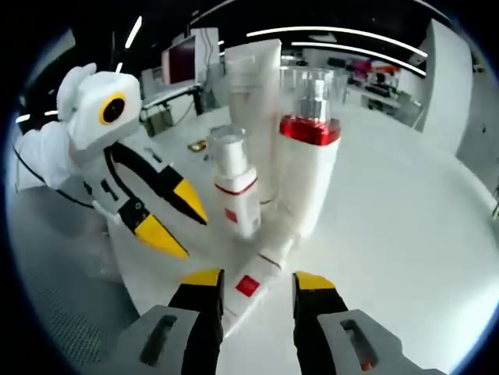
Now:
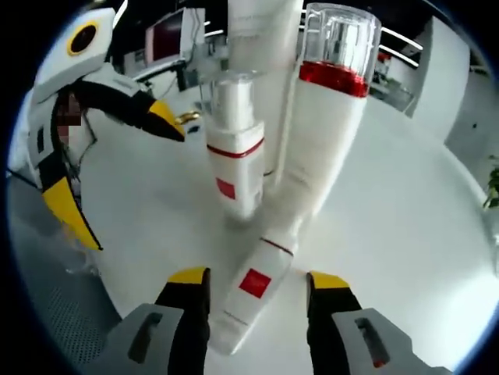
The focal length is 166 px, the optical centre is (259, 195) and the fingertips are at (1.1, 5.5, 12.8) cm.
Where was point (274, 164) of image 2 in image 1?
[271, 194]
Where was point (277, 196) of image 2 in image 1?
[273, 220]
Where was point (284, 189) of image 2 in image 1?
[278, 215]
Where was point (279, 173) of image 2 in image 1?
[276, 201]
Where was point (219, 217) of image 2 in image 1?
[229, 235]
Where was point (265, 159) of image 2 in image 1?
[260, 193]
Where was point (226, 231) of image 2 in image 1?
[235, 246]
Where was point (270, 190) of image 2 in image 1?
[268, 215]
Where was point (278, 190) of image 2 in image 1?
[274, 215]
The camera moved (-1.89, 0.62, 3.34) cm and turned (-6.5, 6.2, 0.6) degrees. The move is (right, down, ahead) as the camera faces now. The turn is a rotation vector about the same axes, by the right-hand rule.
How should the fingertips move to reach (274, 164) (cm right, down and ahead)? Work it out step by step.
In image 1: (271, 194)
Lens distortion: small
Corrected for the turn = (271, 194) rotated by (6.5, -6.2, -0.6) degrees = (253, 175)
Parallax in x = 253 - 274 = -21 px
Pixels from centre = 253 - 259 = -6 px
Depth = (focal length * move right - pixels from centre * move ahead) / parallax = (166 * (-1.89) - (-6) * 3.34) / (-21) = (-313.74 - (-20.04)) / (-21) = -293.7 / (-21) = 14.0 cm
Right of the camera = (x - centre x) * depth / focal length = (274 - 259) * 14.0 / 166 = 1.3 cm
Down from the camera = (y - centre y) * depth / focal length = (164 - 195) * 14.0 / 166 = -2.6 cm
From the fingertips = (right, down, depth) - fingertips = (1.3, -2.6, 14.0) - (1.1, 5.5, 12.8) = (0.2, -8.1, 1.2) cm
Between the fingers? no
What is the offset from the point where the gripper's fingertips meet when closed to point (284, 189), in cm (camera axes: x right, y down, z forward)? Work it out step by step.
In image 1: (278, 215)
Lens distortion: small
Corrected for the turn = (278, 215) rotated by (6.5, -6.2, -0.6) degrees = (260, 196)
Parallax in x = 260 - 284 = -24 px
Pixels from centre = 260 - 259 = 1 px
Depth = (focal length * move right - pixels from centre * move ahead) / parallax = (166 * (-1.89) - 1 * 3.34) / (-24) = (-313.74 - 3.34) / (-24) = -317.08 / (-24) = 13.2 cm
Right of the camera = (x - centre x) * depth / focal length = (284 - 259) * 13.2 / 166 = 2.0 cm
Down from the camera = (y - centre y) * depth / focal length = (189 - 195) * 13.2 / 166 = -0.5 cm
From the fingertips = (right, down, depth) - fingertips = (2.0, -0.5, 13.2) - (1.1, 5.5, 12.8) = (0.9, -6.0, 0.4) cm
Between the fingers? no
